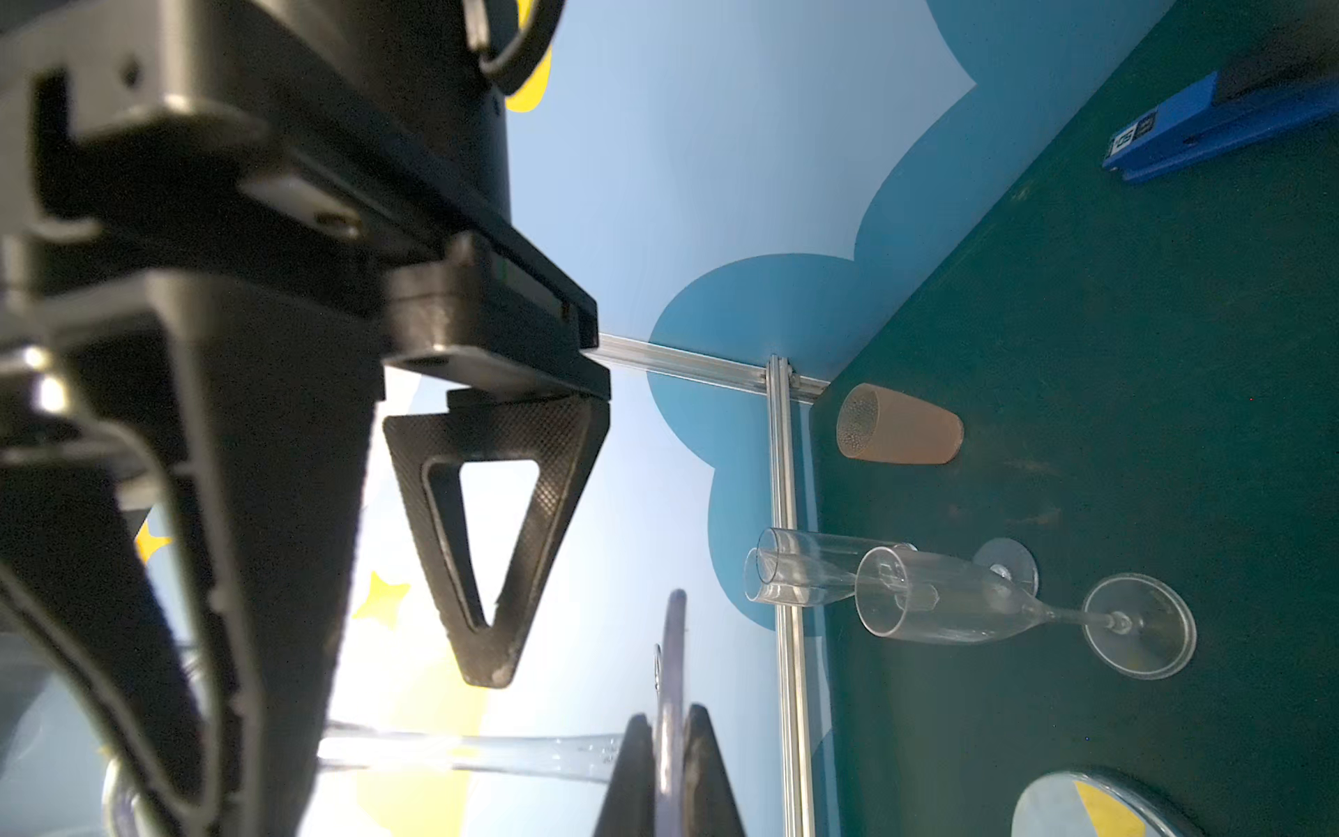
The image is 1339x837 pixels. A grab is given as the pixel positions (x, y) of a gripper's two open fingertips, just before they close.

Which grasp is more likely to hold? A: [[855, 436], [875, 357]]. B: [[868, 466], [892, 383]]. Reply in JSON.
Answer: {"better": "B", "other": "slips"}

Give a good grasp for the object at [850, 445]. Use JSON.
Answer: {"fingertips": [[869, 466], [891, 382]]}

